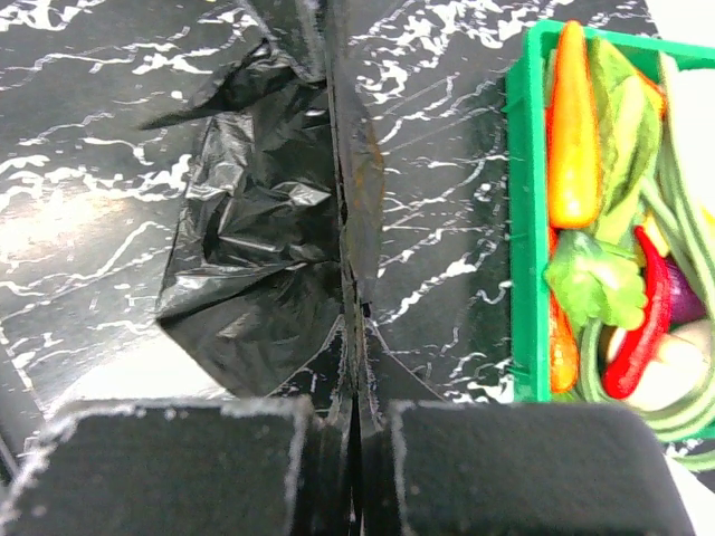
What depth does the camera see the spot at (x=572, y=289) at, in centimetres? 37.5 centimetres.
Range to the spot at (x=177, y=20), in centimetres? The camera is 36.4 centimetres from the spot at (x=177, y=20).
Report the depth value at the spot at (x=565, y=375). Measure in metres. Its depth is about 0.373 metres.
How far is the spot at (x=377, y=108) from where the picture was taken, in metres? It's 0.402 metres away.
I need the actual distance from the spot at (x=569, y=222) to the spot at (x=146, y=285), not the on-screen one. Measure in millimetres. Straight line: 350 millimetres.
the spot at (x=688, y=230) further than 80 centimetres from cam no
